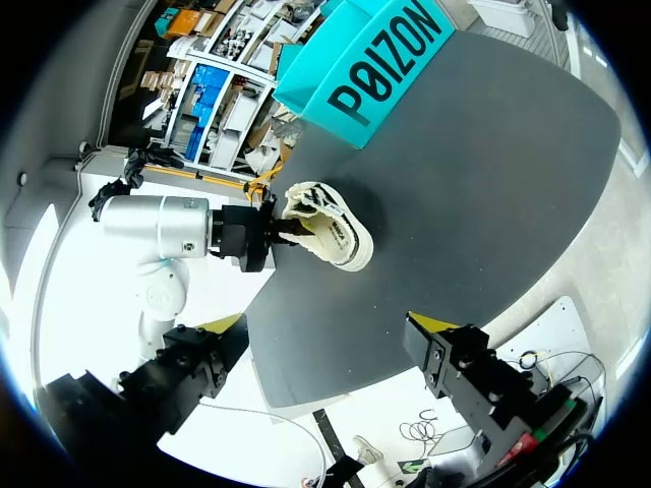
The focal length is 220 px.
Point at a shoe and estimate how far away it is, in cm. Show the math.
Pixel: (340, 239)
Endpoints: (313, 252), (343, 199)
Size in pixels = sqrt((343 - 313)^2 + (252 - 199)^2) = 61 px
Real size: about 10.7 cm
Depth = focal length * real size / size in pixels = 220 * 10.7 / 61 = 38.6 cm
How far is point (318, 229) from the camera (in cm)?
39.0
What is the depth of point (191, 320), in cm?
131.6
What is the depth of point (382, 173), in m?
0.367
